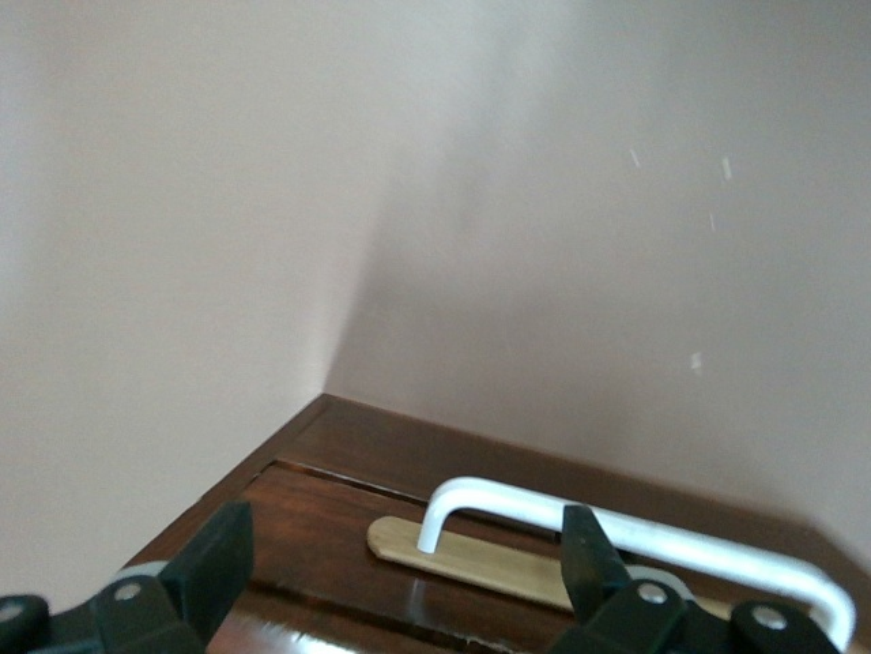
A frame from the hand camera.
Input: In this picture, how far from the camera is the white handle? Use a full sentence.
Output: In this image, the depth of the white handle is roughly 7.8 in.
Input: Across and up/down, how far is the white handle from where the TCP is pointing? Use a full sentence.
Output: The gripper is lined up with the white handle once it moves 5.4 in right and 1.2 in down.
